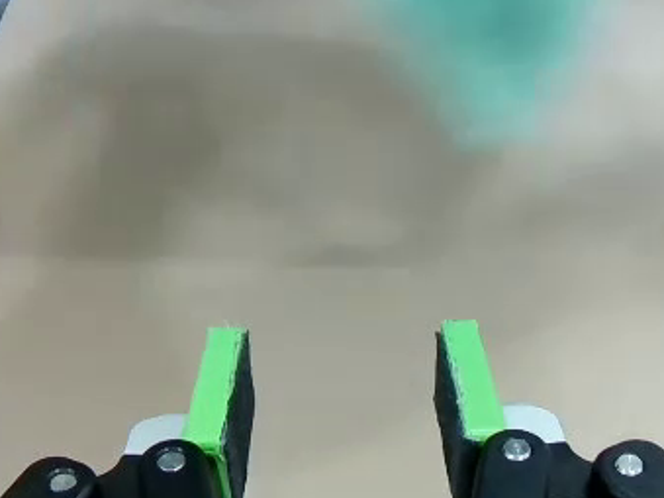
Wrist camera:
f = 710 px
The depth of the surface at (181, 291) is 36.6cm.
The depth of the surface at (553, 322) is 32.7cm.
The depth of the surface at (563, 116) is 39.0cm.
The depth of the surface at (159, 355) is 34.8cm.
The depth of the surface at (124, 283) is 37.3cm.
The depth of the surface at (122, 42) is 48.4cm.
